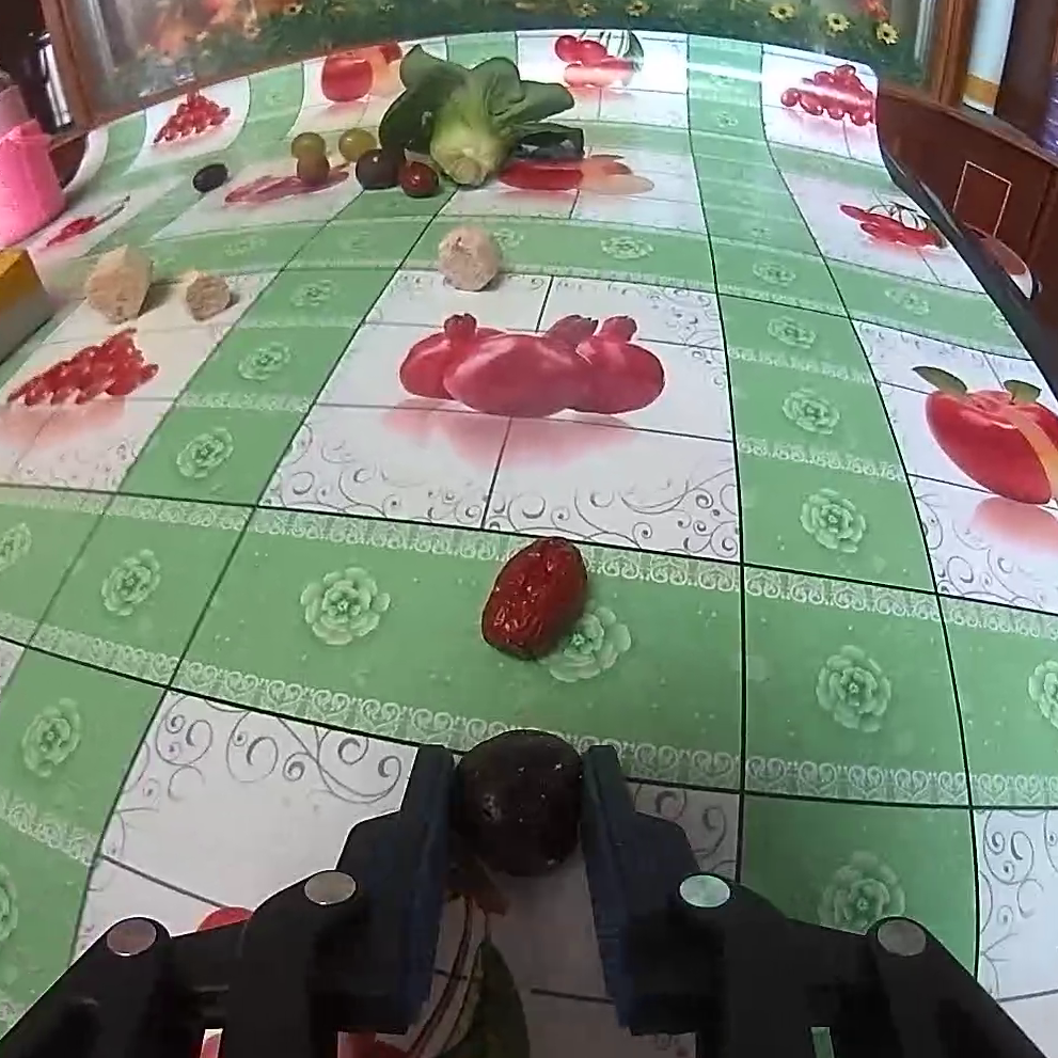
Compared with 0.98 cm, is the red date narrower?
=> No.
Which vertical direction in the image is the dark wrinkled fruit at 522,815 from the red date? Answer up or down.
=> Down.
